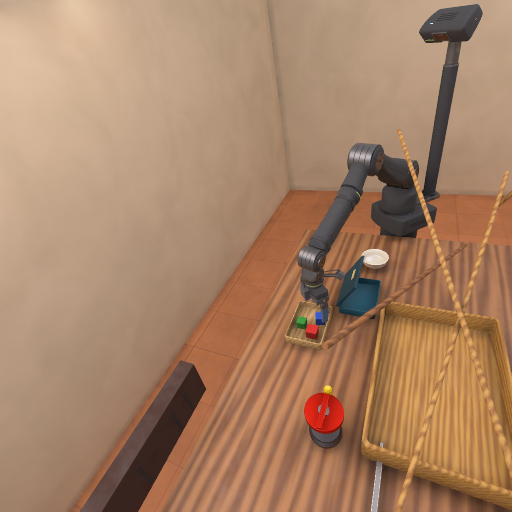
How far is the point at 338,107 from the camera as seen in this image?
2.948m

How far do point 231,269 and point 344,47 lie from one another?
2113 mm

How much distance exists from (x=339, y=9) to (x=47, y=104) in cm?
241.9

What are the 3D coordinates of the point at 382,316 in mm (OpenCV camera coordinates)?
(424, 203, 1042)

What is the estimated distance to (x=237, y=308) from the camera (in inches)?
91.50

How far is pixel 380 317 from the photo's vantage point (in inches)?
41.05

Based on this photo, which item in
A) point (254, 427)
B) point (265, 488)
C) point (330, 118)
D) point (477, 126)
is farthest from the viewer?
point (330, 118)

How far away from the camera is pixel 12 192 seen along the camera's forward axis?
1.108 m

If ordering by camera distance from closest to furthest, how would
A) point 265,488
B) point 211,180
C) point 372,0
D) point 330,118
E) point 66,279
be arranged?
point 265,488 → point 66,279 → point 211,180 → point 372,0 → point 330,118

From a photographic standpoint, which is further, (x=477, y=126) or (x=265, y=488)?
(x=477, y=126)

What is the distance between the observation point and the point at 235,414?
3.103 ft

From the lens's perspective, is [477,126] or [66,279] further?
[477,126]

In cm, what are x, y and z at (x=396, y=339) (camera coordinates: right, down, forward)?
(46.7, 27.8, 103.6)

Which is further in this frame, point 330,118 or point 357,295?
point 330,118

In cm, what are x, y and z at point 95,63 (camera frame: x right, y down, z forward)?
(-68.7, -82.4, 133.3)

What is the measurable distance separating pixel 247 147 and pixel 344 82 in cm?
109.0

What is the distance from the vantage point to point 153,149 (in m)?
1.688

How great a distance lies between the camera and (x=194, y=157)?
2.015 m

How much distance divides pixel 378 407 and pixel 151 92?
1734mm

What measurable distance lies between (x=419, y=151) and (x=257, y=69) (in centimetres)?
165.2

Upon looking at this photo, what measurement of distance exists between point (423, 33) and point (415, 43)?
5.513 ft

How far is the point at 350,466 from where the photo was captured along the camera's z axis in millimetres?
789

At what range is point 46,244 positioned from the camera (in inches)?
48.63
